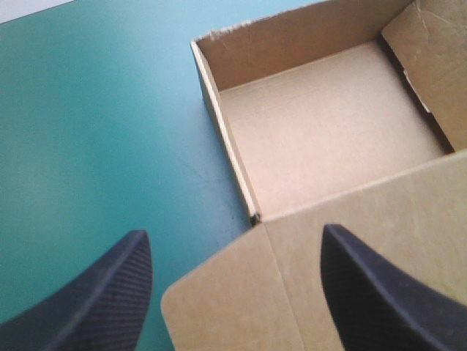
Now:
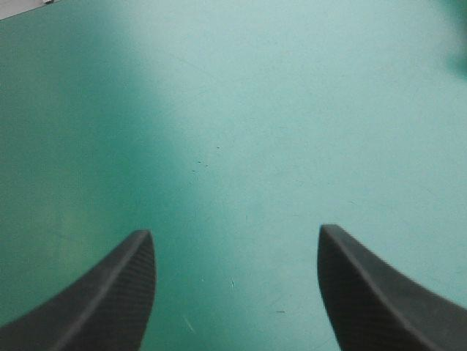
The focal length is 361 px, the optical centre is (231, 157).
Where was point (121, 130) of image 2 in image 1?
[77, 247]
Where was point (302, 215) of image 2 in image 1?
out of view
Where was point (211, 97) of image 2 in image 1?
[191, 203]
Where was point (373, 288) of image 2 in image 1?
on the gripper
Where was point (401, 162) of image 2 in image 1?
hidden
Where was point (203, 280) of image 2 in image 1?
out of view
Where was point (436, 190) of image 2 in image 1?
out of view
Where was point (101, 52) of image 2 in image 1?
[50, 119]
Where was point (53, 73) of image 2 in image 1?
out of view
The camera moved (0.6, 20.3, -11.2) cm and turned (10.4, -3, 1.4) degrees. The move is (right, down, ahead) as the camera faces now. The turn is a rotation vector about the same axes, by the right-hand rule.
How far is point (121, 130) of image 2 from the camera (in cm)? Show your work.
Same point in image 1: (77, 247)
Lens distortion: small
Without the rotation = (77, 247) rotated by (-10.4, 3, -1.4) degrees = (93, 322)
Parallax in y = 322 - 130 = 192 px
Pixels from centre = 322 - 157 = 165 px
Depth = (focal length * move down - pixels from centre * move ahead) / parallax = (361 * 20.3 - 165 * (-11.2)) / 192 = (7328.3 - (-1848)) / 192 = 9176.3 / 192 = 47.8 cm
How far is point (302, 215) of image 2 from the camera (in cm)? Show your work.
Same point in image 1: out of view, so can't triangulate
Depth by eye ~ 39.1 cm
